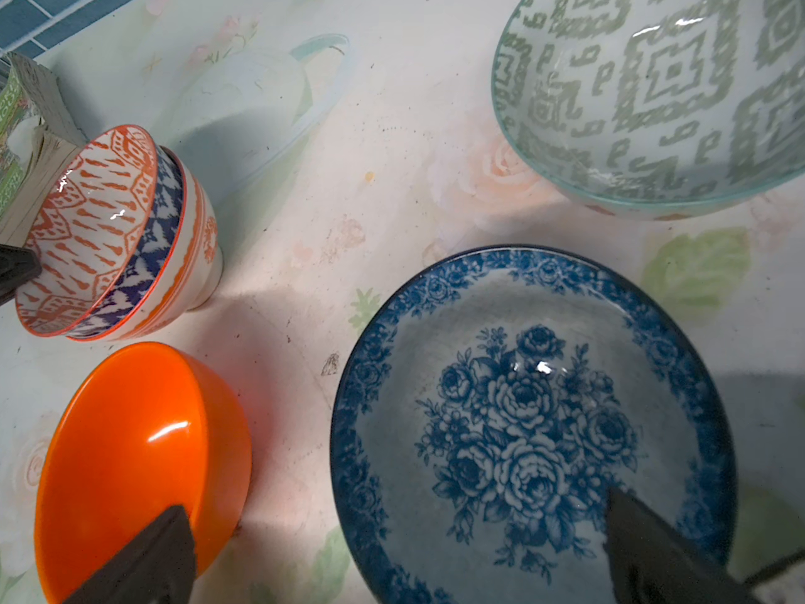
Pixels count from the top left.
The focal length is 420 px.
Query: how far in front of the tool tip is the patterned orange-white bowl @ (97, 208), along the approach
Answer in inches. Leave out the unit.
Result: 7.7
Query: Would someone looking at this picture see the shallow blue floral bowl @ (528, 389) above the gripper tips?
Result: yes
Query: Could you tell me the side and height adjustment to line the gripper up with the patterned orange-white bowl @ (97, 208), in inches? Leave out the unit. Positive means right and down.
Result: (-7.5, -0.1)
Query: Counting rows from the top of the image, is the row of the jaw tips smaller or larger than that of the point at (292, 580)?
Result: smaller
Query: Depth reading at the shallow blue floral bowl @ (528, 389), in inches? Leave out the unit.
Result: 6.8
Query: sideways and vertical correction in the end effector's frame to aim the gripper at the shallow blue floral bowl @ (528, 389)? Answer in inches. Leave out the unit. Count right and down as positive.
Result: (+2.2, +1.1)
